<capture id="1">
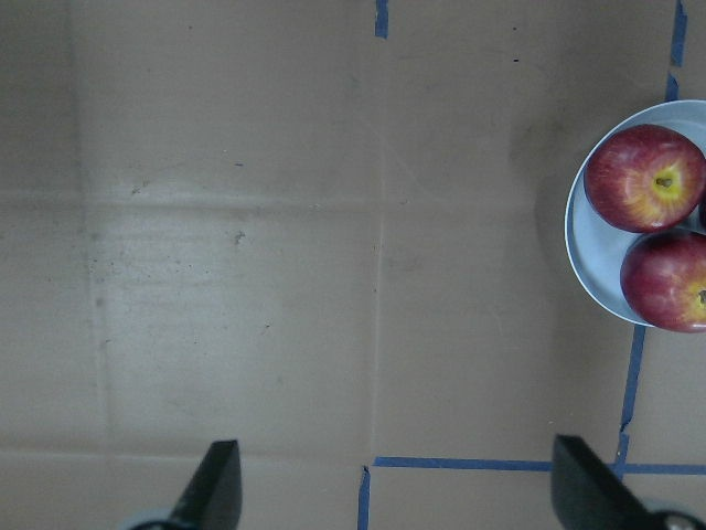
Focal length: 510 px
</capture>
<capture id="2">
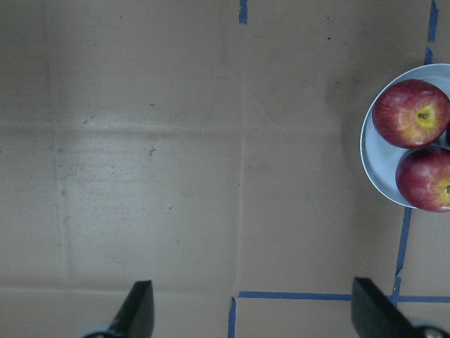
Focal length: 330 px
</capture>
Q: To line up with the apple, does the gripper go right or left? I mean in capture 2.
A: Right
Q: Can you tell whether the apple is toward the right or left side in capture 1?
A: Right
